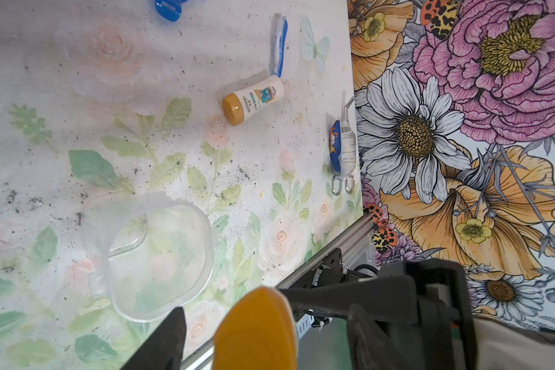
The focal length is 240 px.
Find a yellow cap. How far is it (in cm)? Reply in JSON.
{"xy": [253, 367], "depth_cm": 6.5}
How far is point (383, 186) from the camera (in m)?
0.726
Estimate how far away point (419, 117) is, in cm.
62.4
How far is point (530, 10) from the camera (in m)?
0.458
